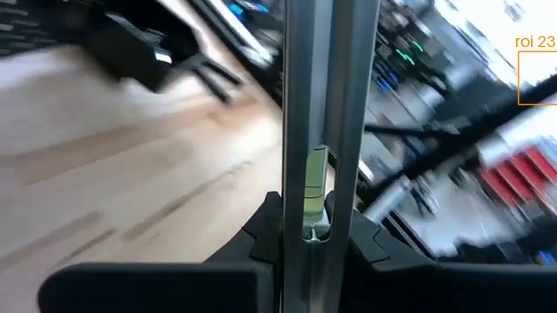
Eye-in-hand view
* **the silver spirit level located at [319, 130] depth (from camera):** 62 millimetres
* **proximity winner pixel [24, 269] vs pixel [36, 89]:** Pixel [24, 269]
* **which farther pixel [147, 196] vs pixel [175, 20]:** Pixel [175, 20]
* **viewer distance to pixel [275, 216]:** 83 millimetres
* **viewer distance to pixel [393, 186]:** 588 millimetres
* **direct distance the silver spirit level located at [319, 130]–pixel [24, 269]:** 250 millimetres
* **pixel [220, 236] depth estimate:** 329 millimetres
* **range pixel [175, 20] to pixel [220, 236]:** 271 millimetres
